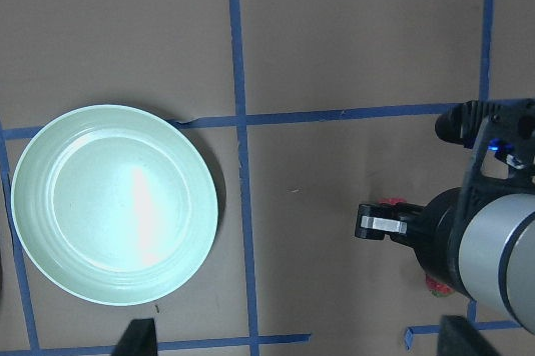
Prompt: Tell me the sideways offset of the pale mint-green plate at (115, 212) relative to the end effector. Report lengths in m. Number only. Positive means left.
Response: 0.166

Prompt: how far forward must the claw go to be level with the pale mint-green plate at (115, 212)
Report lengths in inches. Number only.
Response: 12.2

